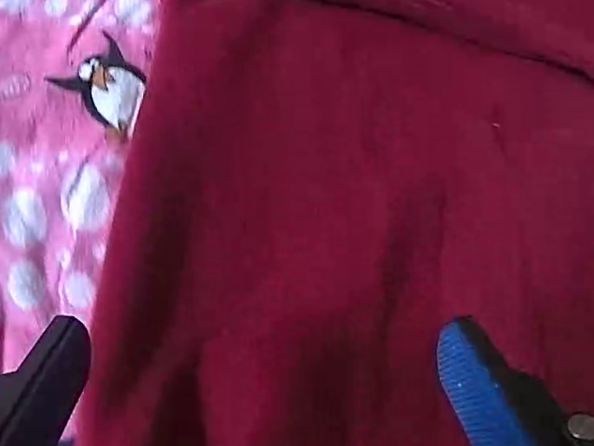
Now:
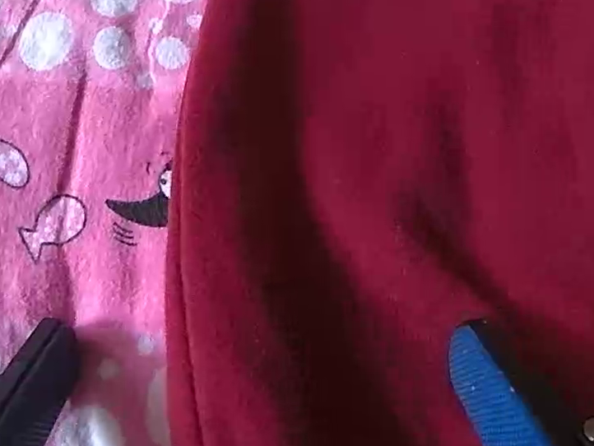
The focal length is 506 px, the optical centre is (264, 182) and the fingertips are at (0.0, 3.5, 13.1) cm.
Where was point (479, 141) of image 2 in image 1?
[358, 368]
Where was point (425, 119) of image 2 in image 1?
[309, 356]
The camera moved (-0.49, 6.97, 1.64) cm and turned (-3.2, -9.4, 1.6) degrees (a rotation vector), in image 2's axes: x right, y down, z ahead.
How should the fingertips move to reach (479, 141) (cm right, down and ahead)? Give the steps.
In image 1: (358, 368)
Lens distortion: too large to triangulate
Depth by eye ≈ 14.6 cm
Right of the camera ≈ 6.6 cm
Down from the camera ≈ -1.2 cm
Offset = (right, down, depth) - fingertips = (6.6, -1.2, 14.6) - (0.0, 3.5, 13.1) = (6.6, -4.7, 1.5) cm
Between the fingers? no
